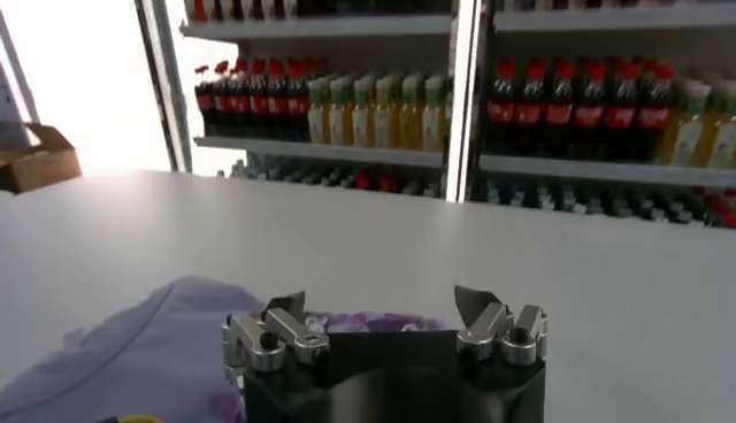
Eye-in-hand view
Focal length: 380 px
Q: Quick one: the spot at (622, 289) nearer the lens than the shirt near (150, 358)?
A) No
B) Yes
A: A) No
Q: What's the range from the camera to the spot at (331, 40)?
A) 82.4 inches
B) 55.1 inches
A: B) 55.1 inches
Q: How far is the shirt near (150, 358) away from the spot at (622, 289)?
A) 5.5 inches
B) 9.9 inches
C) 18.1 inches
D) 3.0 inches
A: C) 18.1 inches
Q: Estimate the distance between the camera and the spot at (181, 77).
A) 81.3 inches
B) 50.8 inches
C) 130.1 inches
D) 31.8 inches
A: A) 81.3 inches
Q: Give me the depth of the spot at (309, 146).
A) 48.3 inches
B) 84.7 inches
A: A) 48.3 inches
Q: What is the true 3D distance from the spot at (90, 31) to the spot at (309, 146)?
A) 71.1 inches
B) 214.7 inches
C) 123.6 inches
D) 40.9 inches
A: A) 71.1 inches
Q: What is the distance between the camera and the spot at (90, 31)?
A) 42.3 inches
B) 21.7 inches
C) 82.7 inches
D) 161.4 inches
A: C) 82.7 inches
